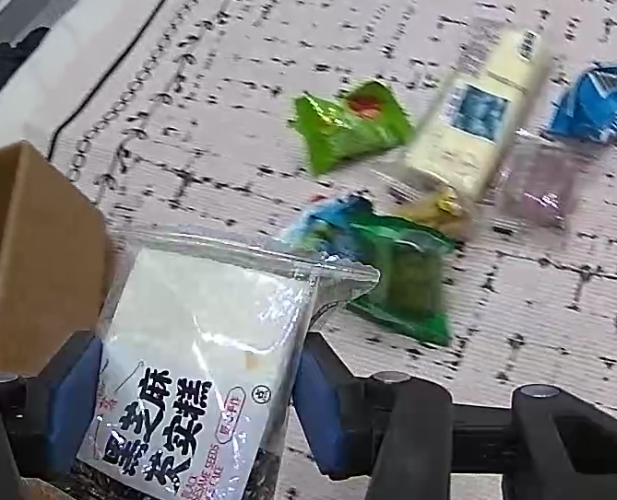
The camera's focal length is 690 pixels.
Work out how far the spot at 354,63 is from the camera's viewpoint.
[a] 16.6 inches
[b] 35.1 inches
a
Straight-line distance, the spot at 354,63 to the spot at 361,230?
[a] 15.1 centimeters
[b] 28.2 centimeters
a
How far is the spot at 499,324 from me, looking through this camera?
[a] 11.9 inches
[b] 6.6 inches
a
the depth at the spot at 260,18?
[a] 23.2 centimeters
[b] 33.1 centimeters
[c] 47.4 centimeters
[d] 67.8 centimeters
c
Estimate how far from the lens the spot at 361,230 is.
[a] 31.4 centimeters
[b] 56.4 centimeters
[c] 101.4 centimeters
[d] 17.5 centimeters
a
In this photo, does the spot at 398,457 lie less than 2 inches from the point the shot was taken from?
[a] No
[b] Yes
a
